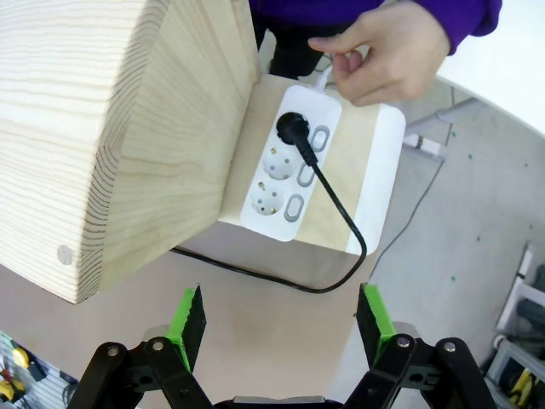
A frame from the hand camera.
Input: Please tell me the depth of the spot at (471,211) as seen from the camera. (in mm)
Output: about 1353 millimetres
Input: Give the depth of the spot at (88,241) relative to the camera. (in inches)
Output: about 4.1 inches
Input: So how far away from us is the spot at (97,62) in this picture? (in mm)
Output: about 92 millimetres
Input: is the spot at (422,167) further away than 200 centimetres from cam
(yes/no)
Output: no
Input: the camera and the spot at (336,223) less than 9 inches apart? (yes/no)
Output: no
